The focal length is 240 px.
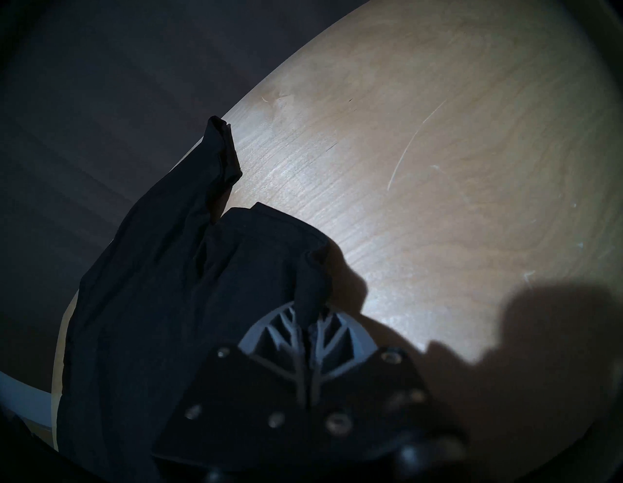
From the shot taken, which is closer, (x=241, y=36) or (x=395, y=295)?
(x=395, y=295)

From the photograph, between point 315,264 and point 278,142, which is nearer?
point 315,264

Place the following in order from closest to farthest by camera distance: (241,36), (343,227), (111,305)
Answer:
1. (343,227)
2. (111,305)
3. (241,36)

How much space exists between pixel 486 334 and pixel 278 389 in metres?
0.073

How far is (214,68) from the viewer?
724 millimetres

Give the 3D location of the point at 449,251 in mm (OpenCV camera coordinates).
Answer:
(59, 5, 95)

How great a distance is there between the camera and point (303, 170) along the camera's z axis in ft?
0.577

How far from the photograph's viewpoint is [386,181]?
129mm

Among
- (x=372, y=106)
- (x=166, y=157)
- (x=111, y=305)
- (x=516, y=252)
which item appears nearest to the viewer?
(x=516, y=252)

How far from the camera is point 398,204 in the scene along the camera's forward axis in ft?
0.389

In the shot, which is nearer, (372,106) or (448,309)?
(448,309)

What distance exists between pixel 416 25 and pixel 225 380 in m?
0.306

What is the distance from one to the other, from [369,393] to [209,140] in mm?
325

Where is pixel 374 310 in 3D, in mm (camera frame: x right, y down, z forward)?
(29, 31, 102)

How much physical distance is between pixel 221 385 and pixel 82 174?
1192 millimetres

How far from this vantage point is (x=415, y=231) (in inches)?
4.23

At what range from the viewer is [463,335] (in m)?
0.079

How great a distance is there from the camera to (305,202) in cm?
15.8

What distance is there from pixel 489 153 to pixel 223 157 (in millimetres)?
227

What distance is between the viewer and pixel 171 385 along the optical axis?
0.458ft

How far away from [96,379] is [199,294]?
0.193 m

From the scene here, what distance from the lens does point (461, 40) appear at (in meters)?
0.146

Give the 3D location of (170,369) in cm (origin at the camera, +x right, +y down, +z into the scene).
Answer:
(-9.4, 8.8, 14.7)
